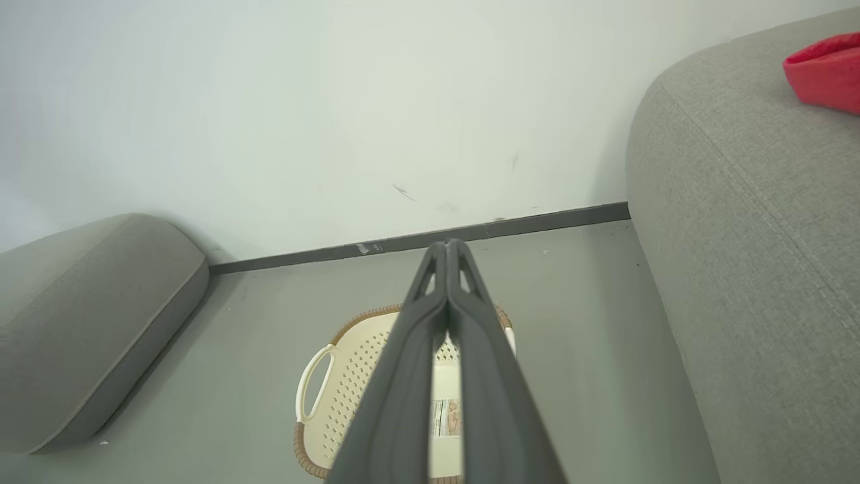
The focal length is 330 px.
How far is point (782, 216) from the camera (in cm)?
20.3
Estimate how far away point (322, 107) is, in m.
0.620
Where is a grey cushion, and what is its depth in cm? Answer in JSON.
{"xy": [87, 309], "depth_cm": 69.2}
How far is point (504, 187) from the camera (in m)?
0.663
